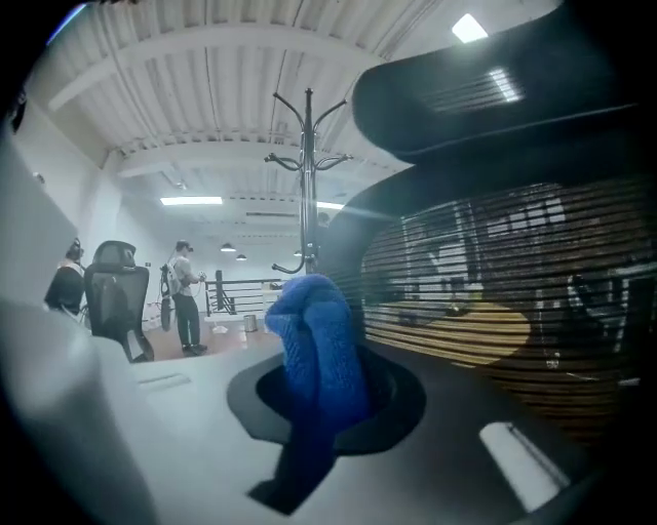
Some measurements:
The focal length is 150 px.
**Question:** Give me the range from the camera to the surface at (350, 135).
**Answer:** 1.9 meters

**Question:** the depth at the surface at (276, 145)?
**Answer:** 2.0 meters

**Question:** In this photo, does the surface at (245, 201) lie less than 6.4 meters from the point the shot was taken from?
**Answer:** Yes

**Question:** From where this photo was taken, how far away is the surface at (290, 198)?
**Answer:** 3.8 meters

